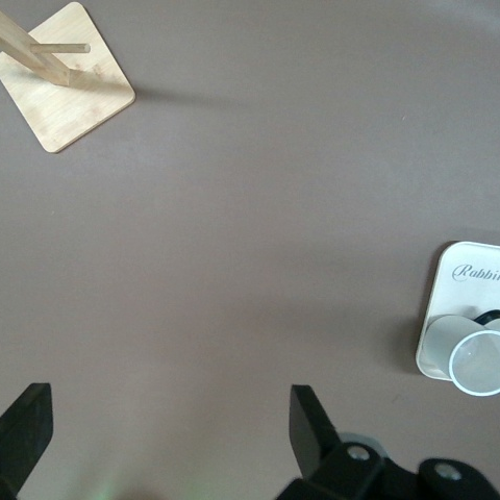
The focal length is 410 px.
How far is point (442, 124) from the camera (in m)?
0.586
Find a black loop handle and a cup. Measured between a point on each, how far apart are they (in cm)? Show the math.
Black loop handle: pixel (492, 315), depth ≈ 59.6 cm
Cup: pixel (480, 358), depth ≈ 61.8 cm
Difference across the image ≈ 7.1 cm
Depth difference = 61.8 − 59.6 = 2.2 cm
Straight-line distance = √(difference across the image² + depth difference²) = √(7.1² + 2.2²) = 7.4 cm
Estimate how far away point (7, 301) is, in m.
0.656
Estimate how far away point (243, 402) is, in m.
0.666
